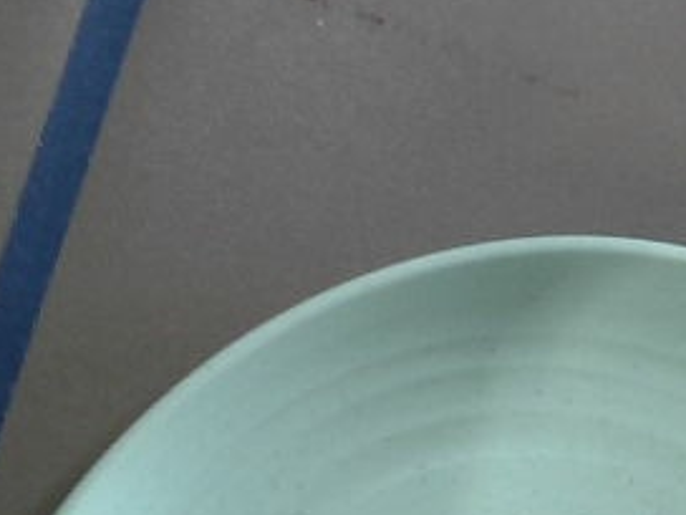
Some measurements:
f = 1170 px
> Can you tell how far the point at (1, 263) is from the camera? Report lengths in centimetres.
21.0 cm
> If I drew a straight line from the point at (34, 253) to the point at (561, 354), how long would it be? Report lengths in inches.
3.9 in
